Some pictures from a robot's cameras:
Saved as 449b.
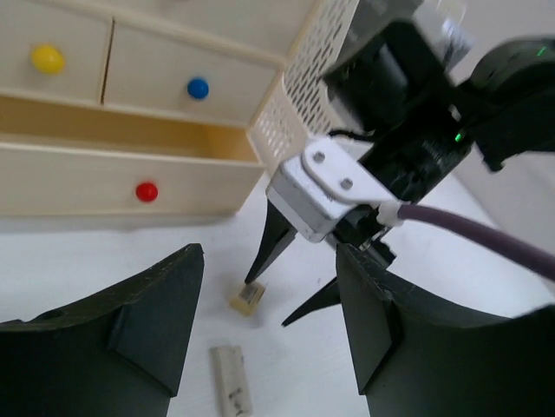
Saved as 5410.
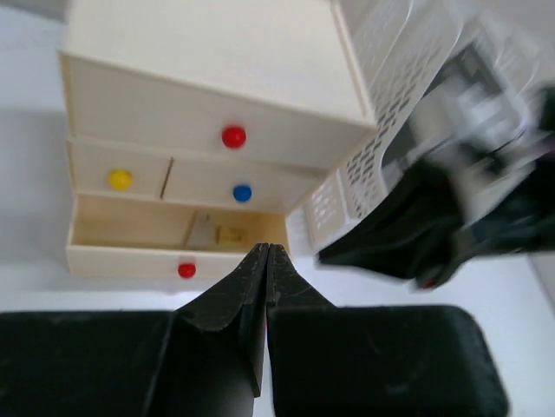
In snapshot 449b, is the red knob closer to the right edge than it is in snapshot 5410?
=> no
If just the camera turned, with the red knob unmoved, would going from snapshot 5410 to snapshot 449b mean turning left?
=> no
